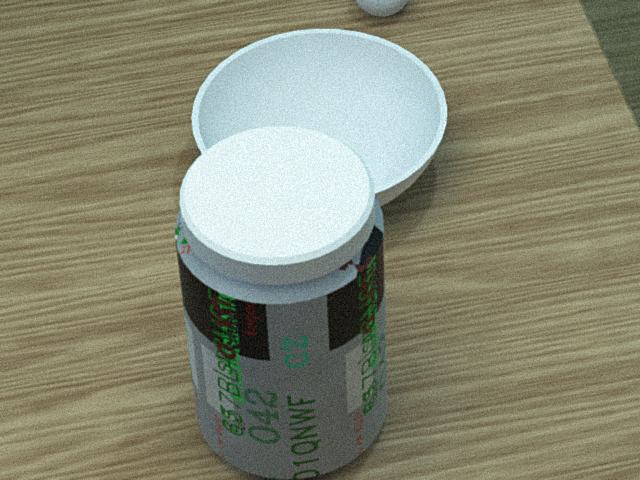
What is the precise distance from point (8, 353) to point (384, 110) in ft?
0.708

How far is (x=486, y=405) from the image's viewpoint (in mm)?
935

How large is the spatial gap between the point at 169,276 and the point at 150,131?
0.096 metres

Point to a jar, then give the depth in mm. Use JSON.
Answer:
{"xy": [284, 301], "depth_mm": 827}

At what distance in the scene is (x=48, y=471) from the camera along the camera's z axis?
3.014 ft

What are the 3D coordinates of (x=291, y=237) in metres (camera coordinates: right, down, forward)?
(-0.011, -0.001, 0.822)

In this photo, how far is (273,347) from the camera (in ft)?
2.771

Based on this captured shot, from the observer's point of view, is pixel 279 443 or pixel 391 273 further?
pixel 391 273

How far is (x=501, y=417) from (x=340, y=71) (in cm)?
20.9

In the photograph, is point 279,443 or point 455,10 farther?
point 455,10

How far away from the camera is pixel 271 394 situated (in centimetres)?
86.5

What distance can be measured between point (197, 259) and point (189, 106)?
0.243 m

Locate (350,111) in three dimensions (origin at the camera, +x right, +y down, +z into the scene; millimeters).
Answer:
(15, -61, 1052)

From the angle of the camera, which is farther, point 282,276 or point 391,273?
point 391,273

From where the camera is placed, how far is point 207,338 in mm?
860

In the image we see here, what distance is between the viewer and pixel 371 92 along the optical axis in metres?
1.049

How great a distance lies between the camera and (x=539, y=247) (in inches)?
39.26

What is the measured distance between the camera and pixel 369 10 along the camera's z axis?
1.100 meters
